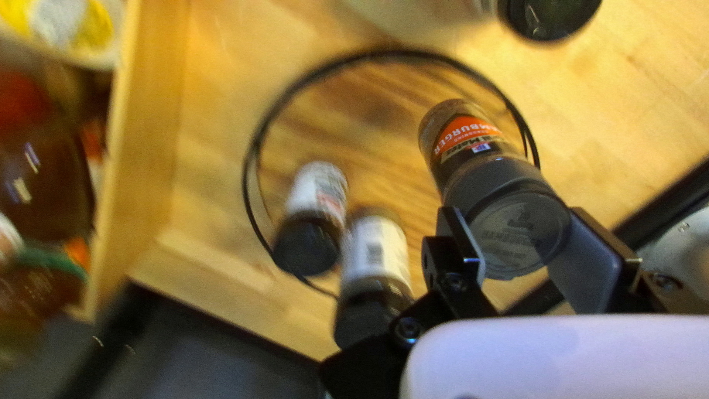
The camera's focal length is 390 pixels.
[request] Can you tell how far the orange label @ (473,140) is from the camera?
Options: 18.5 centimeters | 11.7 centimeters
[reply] 18.5 centimeters
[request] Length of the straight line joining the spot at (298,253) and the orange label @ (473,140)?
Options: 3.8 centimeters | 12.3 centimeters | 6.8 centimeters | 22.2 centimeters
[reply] 12.3 centimeters
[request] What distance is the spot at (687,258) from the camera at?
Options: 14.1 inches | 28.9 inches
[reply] 14.1 inches
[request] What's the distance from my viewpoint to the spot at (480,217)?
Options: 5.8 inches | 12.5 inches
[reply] 5.8 inches
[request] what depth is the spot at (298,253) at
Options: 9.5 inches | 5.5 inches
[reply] 9.5 inches
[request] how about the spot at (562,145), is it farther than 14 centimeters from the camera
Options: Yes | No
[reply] Yes
